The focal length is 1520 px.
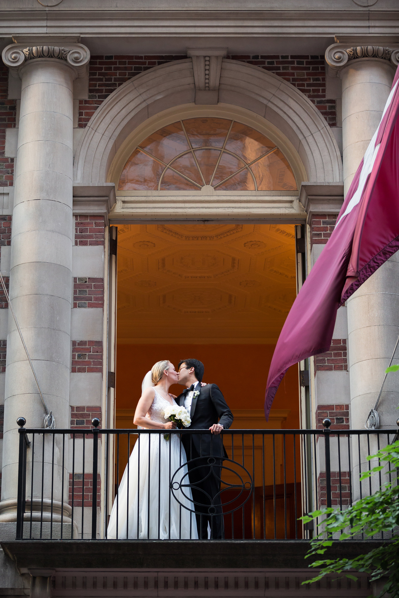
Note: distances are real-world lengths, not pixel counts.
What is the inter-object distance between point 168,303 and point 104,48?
10.8 meters

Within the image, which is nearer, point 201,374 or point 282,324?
point 201,374

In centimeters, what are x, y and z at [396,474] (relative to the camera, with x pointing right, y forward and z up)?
(195, 1497, -174)

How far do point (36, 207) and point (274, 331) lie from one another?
13.7 metres

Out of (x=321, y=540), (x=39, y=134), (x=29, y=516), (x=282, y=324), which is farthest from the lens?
(x=282, y=324)

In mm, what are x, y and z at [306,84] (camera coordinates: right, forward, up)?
(1342, 19063, 2701)

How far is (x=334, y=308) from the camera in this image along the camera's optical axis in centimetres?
1229

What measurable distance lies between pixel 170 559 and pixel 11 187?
21.2ft

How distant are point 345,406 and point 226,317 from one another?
1326cm

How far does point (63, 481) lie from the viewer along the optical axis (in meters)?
15.4

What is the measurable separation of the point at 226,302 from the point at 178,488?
50.4 ft

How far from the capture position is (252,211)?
61.8 ft

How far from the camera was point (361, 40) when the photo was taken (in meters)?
18.7

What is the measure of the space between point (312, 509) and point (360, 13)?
619 centimetres

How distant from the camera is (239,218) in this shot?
1889 cm

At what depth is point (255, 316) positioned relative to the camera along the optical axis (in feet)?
98.2

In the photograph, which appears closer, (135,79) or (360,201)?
(360,201)

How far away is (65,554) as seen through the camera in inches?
528

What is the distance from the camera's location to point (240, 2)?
18697mm

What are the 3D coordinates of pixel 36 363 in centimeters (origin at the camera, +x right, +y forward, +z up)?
(-175, 1628, -69)

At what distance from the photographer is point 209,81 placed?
19.1m

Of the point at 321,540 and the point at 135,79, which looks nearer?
the point at 321,540

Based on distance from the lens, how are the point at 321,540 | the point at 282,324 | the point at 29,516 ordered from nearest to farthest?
the point at 321,540 → the point at 29,516 → the point at 282,324
